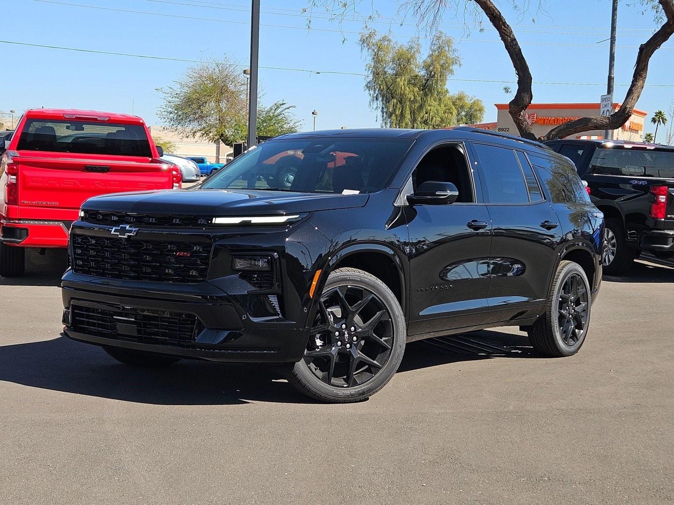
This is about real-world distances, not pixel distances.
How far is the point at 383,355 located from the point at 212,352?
1.14 meters

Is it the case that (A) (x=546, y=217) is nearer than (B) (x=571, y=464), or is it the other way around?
(B) (x=571, y=464)

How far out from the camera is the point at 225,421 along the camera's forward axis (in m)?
4.90

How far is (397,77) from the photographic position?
6247 centimetres

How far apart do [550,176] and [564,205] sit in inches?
11.3

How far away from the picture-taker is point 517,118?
74.1ft

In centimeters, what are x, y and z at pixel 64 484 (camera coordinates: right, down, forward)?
(-121, 103, 386)

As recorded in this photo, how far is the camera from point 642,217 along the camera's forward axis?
13164 mm

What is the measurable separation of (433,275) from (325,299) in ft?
3.25

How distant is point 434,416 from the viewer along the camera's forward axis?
5.23 metres

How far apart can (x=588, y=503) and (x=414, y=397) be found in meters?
1.91

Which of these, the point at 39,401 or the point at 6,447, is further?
the point at 39,401

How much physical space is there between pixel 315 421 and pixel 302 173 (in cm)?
196

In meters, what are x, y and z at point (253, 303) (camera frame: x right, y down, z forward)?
(-0.47, 0.29, 4.95)

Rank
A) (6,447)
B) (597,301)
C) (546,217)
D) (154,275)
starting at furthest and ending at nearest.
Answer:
(597,301)
(546,217)
(154,275)
(6,447)

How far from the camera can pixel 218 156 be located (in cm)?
7331

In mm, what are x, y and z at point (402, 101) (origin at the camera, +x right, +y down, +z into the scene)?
(4732, -10939, 62938)

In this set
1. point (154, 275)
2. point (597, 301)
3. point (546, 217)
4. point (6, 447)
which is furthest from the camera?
point (597, 301)

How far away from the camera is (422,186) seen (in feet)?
18.9

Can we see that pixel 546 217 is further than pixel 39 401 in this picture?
Yes

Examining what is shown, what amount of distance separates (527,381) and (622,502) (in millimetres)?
2433

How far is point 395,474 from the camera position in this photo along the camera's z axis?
4160mm

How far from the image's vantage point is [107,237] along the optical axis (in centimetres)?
532
